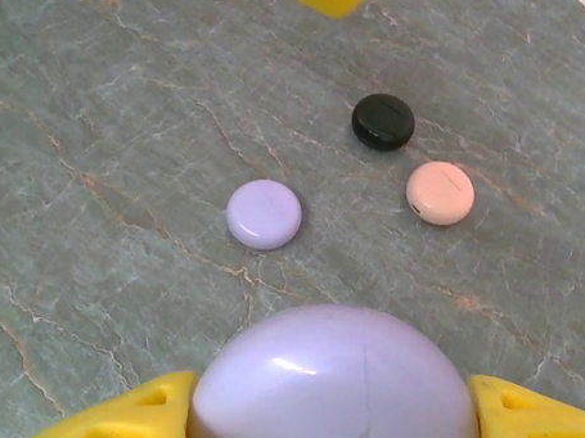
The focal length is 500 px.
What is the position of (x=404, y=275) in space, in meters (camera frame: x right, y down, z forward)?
(0.076, 0.039, 0.338)

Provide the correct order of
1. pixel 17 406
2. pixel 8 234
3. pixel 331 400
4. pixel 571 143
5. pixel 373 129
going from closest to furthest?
pixel 331 400 → pixel 17 406 → pixel 8 234 → pixel 373 129 → pixel 571 143

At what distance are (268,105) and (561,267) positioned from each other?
0.832 ft

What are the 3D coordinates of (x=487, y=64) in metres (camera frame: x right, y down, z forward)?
(0.180, -0.142, 0.446)

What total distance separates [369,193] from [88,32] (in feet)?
0.866

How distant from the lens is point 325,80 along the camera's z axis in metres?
0.419

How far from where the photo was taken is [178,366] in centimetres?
30.0

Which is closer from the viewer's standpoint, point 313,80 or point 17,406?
point 17,406

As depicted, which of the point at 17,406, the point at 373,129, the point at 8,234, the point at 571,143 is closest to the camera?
the point at 17,406

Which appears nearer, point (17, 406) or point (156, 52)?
point (17, 406)

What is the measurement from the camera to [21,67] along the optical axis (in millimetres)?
399

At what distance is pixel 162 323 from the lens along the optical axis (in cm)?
31.2

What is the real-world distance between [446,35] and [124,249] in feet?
1.124

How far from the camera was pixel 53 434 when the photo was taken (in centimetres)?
7.3

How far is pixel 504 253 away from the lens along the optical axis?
1.155ft

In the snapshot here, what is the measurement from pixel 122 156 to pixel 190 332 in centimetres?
13.9

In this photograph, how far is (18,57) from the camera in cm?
40.3

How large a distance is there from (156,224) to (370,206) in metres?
0.149

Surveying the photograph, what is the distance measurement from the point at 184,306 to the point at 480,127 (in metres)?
0.274

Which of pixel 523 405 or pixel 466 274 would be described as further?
pixel 466 274

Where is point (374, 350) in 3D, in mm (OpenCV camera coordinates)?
(13, 20, 76)

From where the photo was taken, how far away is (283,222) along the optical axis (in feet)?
1.084

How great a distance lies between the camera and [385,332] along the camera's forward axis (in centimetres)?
7.9
